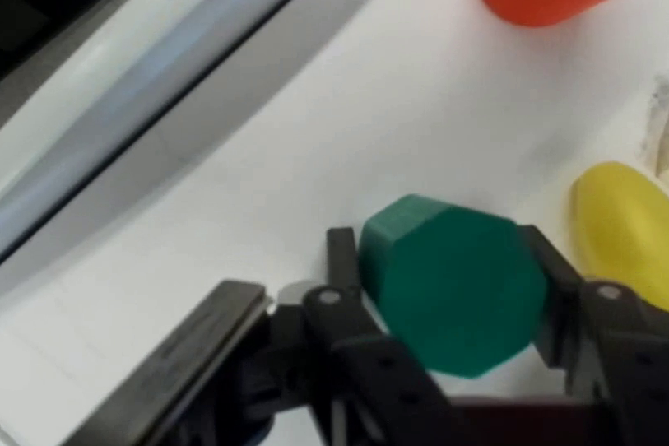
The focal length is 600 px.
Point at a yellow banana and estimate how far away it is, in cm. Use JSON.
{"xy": [662, 242], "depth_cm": 15.8}
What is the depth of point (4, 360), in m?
0.17
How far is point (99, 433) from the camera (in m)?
0.09
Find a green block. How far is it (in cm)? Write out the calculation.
Pixel: (462, 291)
Edges: (404, 196), (503, 363)
Size in the image = sqrt((503 - 404)^2 + (363 - 196)^2) = 194 px
True size ≈ 4.9 cm
Distance = focal length * true size / size in the image = 600 * 4.9 / 194 = 15.2 cm
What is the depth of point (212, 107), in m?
0.17
